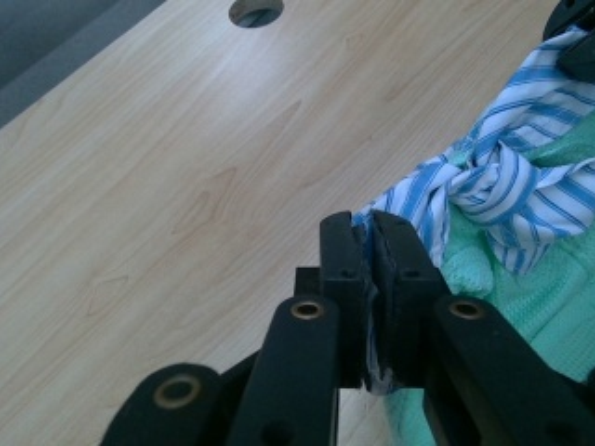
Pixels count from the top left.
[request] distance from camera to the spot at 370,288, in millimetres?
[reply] 91 mm.
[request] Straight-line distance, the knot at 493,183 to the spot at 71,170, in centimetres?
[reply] 29.4 cm.
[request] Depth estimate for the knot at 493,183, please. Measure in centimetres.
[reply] 10.5 cm.
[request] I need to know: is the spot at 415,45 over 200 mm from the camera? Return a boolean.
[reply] True
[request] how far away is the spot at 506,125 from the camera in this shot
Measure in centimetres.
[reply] 12.8 cm.
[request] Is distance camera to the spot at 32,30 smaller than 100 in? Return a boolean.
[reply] True
